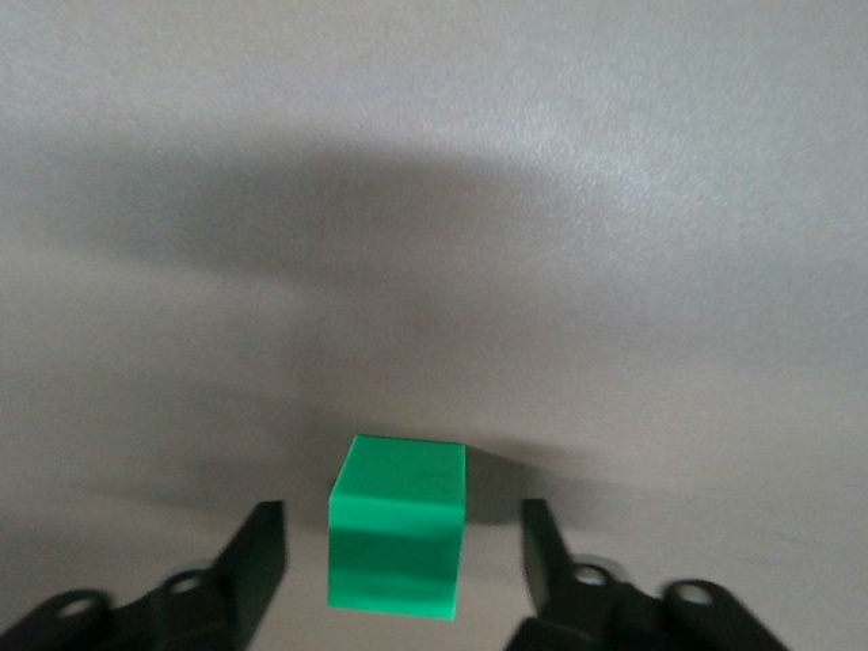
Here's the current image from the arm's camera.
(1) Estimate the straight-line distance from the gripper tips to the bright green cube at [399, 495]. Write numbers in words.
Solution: Thirty-six millimetres.
